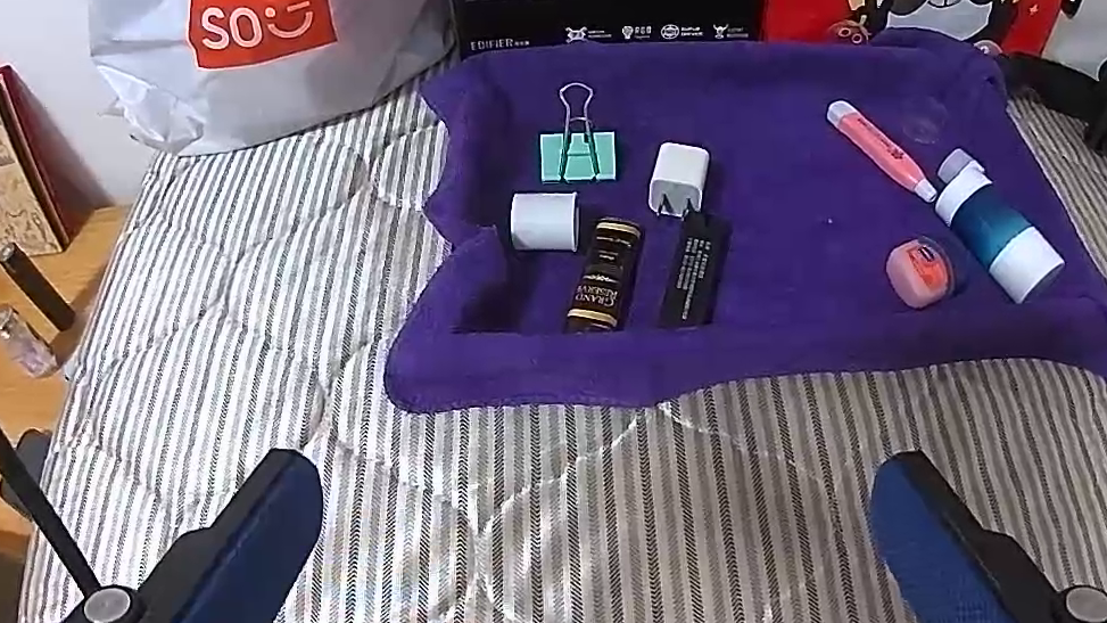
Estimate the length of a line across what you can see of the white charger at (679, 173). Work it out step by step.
Real size ≈ 3.8 cm
Endpoints: (672, 215), (685, 144)
Apparent size = √((685 - 672)² + (215 - 144)²) = 72 px
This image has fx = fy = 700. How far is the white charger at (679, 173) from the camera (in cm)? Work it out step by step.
Depth = focal length · real size / apparent size = 700 · 3.8 / 72 = 36.9 cm
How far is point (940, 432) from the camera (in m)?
0.293
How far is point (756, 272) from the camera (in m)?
0.348
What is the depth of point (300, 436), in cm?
30.0
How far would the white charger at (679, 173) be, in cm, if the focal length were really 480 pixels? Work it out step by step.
Depth = focal length · real size / apparent size = 480 · 3.8 / 72 = 25.3 cm
